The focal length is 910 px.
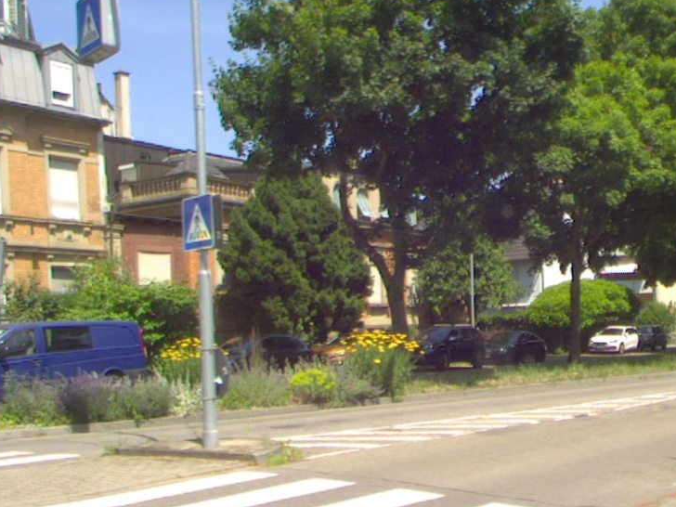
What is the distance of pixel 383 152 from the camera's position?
21360mm

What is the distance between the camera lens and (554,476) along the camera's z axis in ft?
28.5

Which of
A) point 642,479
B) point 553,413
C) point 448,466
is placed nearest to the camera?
point 642,479

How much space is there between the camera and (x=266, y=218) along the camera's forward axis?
103 ft

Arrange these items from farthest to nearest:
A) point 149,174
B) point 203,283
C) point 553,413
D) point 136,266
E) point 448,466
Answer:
1. point 149,174
2. point 203,283
3. point 136,266
4. point 553,413
5. point 448,466

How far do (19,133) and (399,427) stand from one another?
61.1 feet

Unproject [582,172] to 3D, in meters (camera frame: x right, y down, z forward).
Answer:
(6.89, -2.19, 25.27)

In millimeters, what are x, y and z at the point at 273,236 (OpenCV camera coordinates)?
(-2100, -523, 31355)

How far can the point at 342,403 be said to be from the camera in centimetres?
1792

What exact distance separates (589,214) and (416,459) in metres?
19.1

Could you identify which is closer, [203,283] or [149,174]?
[203,283]

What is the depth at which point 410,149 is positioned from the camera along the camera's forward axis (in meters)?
20.2

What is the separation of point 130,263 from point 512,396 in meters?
15.7

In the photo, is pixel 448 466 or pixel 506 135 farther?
pixel 506 135

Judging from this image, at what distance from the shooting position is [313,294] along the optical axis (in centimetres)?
3127

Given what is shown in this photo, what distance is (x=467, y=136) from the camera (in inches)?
882

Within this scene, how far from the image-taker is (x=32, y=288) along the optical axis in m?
26.1

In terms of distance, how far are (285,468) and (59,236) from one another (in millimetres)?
20920

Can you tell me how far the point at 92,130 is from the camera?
29.9 m

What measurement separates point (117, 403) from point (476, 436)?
6.95 metres

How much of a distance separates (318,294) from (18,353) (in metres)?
11.6

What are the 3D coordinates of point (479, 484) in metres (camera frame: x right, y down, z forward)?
(1.33, 2.08, 8.33)

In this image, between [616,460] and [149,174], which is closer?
[616,460]
